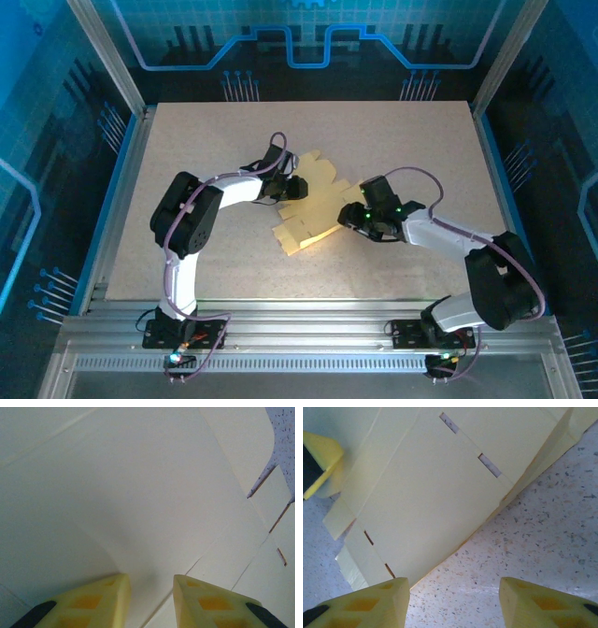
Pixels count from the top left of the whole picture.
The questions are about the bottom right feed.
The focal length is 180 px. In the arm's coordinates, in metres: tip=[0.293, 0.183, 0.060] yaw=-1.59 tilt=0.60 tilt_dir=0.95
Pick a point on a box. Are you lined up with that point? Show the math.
Box: pixel (437, 490)
Where the gripper would land if lowered vertically: (486, 557)
Gap right in the picture ≈ -0.042 m
Gap up in the picture ≈ 0.051 m
Picture right, in the arm's axes = (cos(yaw), sin(yaw)) = (cos(-1.59), sin(-1.59)) = (-0.019, -1.000)
Picture up, in the arm's axes = (-sin(yaw), cos(yaw)) = (1.000, -0.019)
Move = gap right × picture right + gap up × picture up = -0.042 × (-0.019, -1.000) + 0.051 × (1.000, -0.019) = (0.052, 0.041) m
Target = tip + move = (0.293, 0.183) + (0.052, 0.041) = (0.345, 0.224) m
Distance to move = √(0.052² + 0.041²) = 0.066 m
Lined up (within 0.02 m)? 0.066 ≥ 0.02, so no
